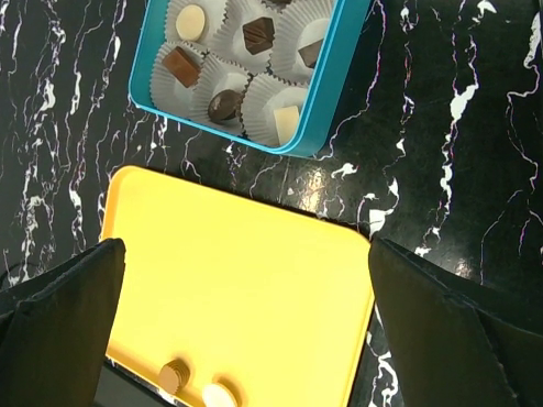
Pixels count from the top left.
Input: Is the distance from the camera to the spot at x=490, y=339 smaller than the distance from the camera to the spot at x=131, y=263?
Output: yes
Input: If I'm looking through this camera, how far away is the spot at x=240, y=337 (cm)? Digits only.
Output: 42
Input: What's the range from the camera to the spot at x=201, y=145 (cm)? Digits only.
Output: 43
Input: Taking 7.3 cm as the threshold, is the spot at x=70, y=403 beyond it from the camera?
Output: yes
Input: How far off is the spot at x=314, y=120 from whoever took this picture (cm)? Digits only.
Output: 33
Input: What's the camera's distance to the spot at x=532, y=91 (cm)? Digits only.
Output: 30
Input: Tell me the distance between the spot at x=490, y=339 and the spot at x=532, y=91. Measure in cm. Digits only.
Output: 29
